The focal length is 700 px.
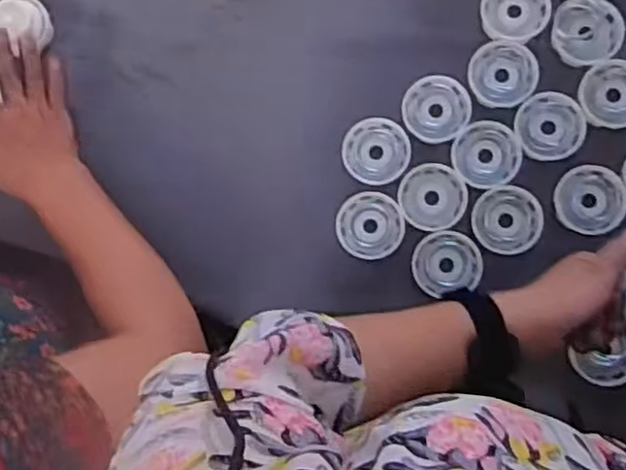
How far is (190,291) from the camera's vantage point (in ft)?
2.215

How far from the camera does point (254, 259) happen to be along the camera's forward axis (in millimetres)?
672

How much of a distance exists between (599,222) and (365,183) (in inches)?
8.17

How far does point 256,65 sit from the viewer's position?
27.09 inches

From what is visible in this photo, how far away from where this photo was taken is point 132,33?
0.686m

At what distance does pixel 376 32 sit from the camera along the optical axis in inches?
26.48

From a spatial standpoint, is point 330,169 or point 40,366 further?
point 330,169

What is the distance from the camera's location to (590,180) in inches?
24.77

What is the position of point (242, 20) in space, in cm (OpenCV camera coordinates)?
(-6.9, -20.9, 68.6)

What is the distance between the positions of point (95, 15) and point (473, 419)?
0.549 meters

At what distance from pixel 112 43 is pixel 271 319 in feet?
1.281

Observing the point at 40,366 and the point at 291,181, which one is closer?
the point at 40,366

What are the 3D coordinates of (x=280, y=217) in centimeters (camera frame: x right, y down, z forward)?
(-3.2, -1.7, 67.4)

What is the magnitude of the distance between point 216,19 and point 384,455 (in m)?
0.503

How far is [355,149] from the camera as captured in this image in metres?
0.657

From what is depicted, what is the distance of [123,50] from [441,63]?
30.6cm

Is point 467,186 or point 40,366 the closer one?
point 40,366

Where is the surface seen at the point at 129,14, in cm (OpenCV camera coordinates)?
(-18.0, -21.7, 68.6)

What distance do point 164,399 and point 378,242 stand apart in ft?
1.106

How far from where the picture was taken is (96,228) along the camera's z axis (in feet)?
2.057

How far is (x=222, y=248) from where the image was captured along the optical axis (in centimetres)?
67.7
